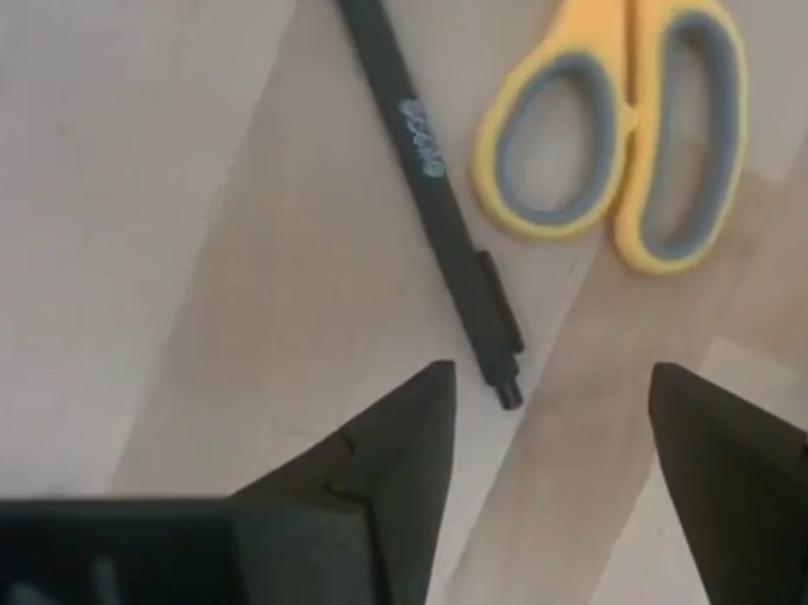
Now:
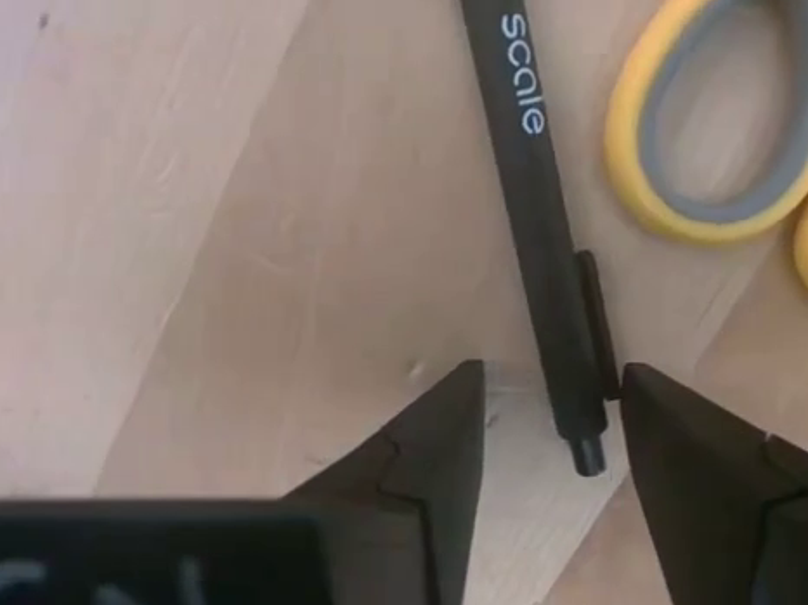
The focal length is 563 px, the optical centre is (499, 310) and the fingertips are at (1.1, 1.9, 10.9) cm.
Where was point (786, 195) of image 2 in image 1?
[598, 202]
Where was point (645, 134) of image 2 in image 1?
[500, 171]
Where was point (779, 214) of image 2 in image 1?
[595, 216]
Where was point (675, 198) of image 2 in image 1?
[527, 212]
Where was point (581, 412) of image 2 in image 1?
[500, 366]
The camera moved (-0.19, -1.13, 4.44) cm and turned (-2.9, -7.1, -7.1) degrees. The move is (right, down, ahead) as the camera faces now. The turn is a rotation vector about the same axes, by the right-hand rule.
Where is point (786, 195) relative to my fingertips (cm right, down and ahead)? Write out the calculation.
In image 1: (598, 202)
Lens distortion: small
Without the rotation = (598, 202) rotated by (2.9, 7.1, 7.1) degrees = (688, 186)
Parallax in x = 688 − 786 = -98 px
Pixels from centre = 688 − 499 = 189 px
Depth = (focal length × move right − pixels from centre × move ahead) ÷ parallax = (563 × (-0.19) − 189 × 4.44) ÷ (-98) = (-106.97 − 839.16) ÷ (-98) = -946.13 ÷ (-98) = 9.7 cm
Right of the camera = (x − centre x) × depth ÷ focal length = (786 − 499) × 9.7 ÷ 563 = 4.9 cm
Down from the camera = (y − centre y) × depth ÷ focal length = (195 − 310) × 9.7 ÷ 563 = -2.0 cm
Offset = (right, down, depth) − fingertips = (4.9, -2.0, 9.7) − (1.1, 1.9, 10.9) = (3.8, -3.9, -1.2) cm
Between the fingers? no
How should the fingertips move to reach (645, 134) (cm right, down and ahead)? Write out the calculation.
In image 1: (500, 171)
Lens distortion: small
Without the rotation = (500, 171) rotated by (2.9, 7.1, 7.1) degrees = (590, 144)
Parallax in x = 590 − 645 = -55 px
Pixels from centre = 590 − 499 = 91 px
Depth = (focal length × move right − pixels from centre × move ahead) ÷ parallax = (563 × (-0.19) − 91 × 4.44) ÷ (-55) = (-106.97 − 404.04) ÷ (-55) = -511.01 ÷ (-55) = 9.3 cm
Right of the camera = (x − centre x) × depth ÷ focal length = (645 − 499) × 9.3 ÷ 563 = 2.4 cm
Down from the camera = (y − centre y) × depth ÷ focal length = (134 − 310) × 9.3 ÷ 563 = -2.9 cm
Offset = (right, down, depth) − fingertips = (2.4, -2.9, 9.3) − (1.1, 1.9, 10.9) = (1.3, -4.8, -1.6) cm
Between the fingers? no
